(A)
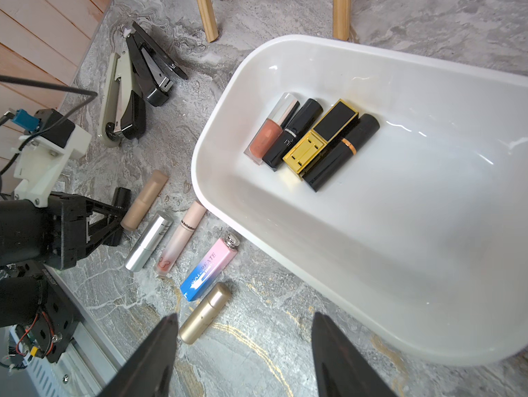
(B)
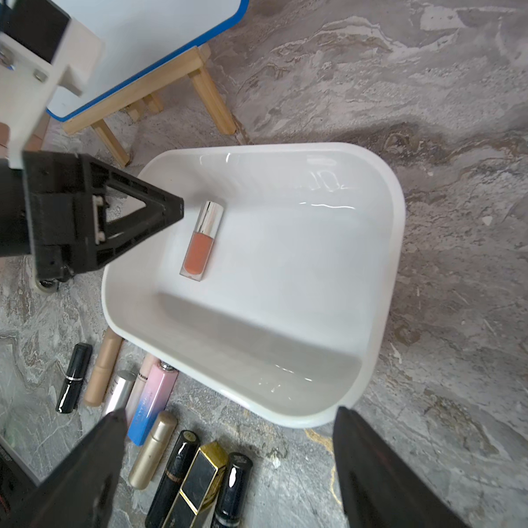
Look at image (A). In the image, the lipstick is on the right.
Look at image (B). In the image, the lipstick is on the left.
